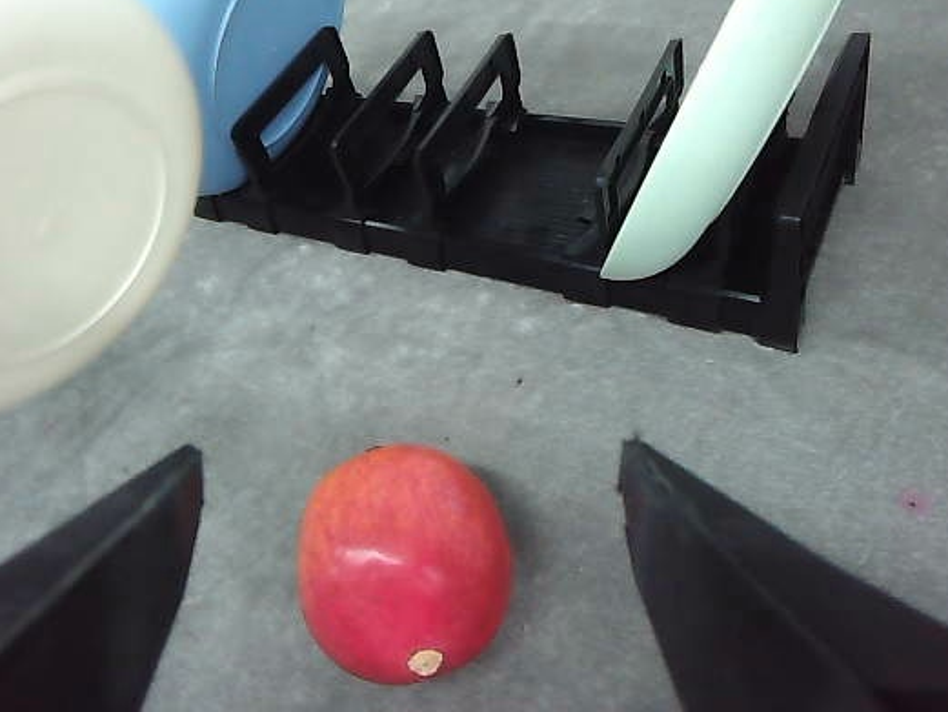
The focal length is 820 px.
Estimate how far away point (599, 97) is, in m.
0.494
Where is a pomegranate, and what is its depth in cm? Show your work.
Pixel: (406, 561)
Edge pixels: (299, 564), (512, 564)
Span in the image = 512 - 299 = 213 px
Real span: about 7.4 cm
Depth = focal length * real span / span in the image = 820 * 7.4 / 213 = 28.5 cm
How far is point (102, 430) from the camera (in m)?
0.437
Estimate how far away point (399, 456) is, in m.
0.295
